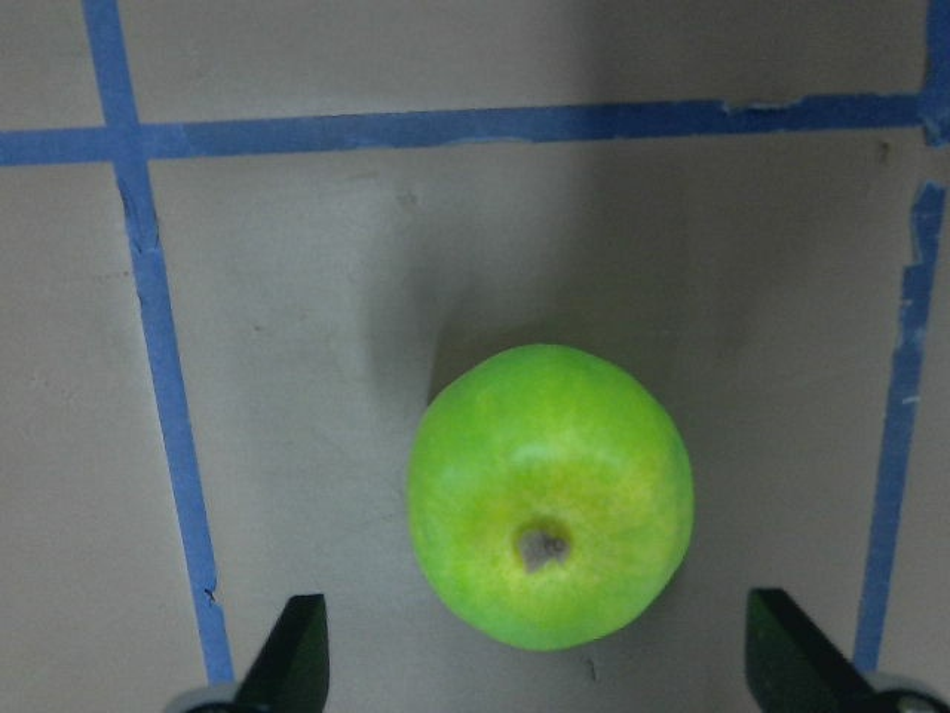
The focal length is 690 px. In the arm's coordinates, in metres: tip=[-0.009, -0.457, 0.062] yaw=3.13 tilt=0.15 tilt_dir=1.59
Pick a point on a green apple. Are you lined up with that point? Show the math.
Green apple: at (552, 482)
Spot straight below the gripper: (529, 581)
Error right in the image ~ 0.006 m
Error up in the image ~ 0.025 m
Image right, in the arm's axes = (cos(yaw), sin(yaw)) = (cos(3.13), sin(3.13)) = (-1.000, 0.012)
Image up, in the arm's axes = (-sin(yaw), cos(yaw)) = (-0.012, -1.000)
Move = error right * image right + error up * image up = 0.006 * (-1.000, 0.012) + 0.025 * (-0.012, -1.000) = (-0.006, -0.025) m
New position = tip + move = (-0.009, -0.457) + (-0.006, -0.025) = (-0.015, -0.482) m
Length of the move = sqrt((-0.006)**2 + (-0.025)**2) = 0.026 m
Lined up (within 0.02 m)? 0.026 >= 0.02, so no
